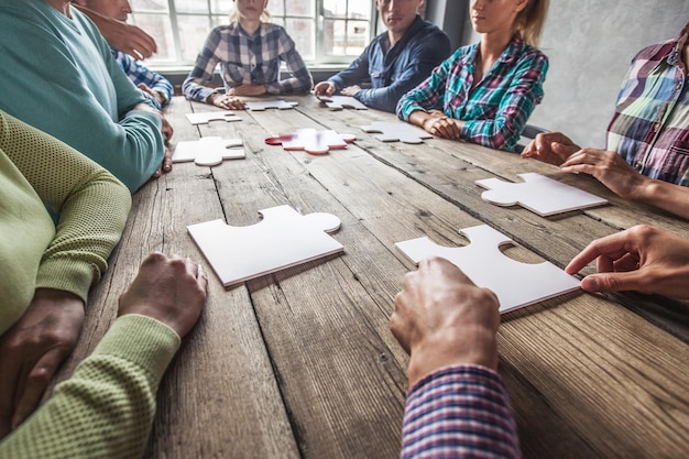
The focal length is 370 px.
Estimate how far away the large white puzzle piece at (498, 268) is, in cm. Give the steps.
Opposite edges: (395, 244), (579, 287)
Actual size ≈ 34.1 cm
Size in pixels = √((579 - 395)² + (287 - 244)²) = 189 px
Depth = focal length · actual size / size in pixels = 370 · 34.1 / 189 = 66.8 cm
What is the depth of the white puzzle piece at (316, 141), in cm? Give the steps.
Opposite edges: (265, 139), (347, 146)
Actual size ≈ 32.1 cm
Size in pixels = √((347 - 265)² + (146 - 139)²) = 82 px
Depth = focal length · actual size / size in pixels = 370 · 32.1 / 82 = 144.8 cm
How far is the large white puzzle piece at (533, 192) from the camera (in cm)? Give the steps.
Opposite edges: (480, 179), (595, 207)
Actual size ≈ 32.2 cm
Size in pixels = √((595 - 480)² + (207 - 179)²) = 118 px
Depth = focal length · actual size / size in pixels = 370 · 32.2 / 118 = 101.0 cm
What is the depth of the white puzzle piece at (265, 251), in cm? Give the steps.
Opposite edges: (201, 254), (341, 224)
Actual size ≈ 28.1 cm
Size in pixels = √((341 - 201)² + (254 - 224)²) = 143 px
Depth = focal length · actual size / size in pixels = 370 · 28.1 / 143 = 72.7 cm
